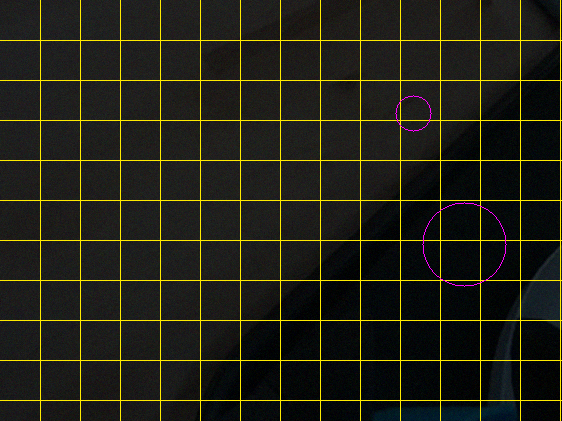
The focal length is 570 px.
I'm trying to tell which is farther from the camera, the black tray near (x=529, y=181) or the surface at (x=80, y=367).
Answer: the black tray near (x=529, y=181)
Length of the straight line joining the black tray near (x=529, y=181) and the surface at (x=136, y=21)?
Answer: 10.0 inches
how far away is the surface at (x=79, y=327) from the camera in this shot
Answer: 9.5 inches
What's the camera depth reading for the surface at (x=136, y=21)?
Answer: 11.3 inches
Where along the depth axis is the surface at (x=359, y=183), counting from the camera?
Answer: 12.2 inches
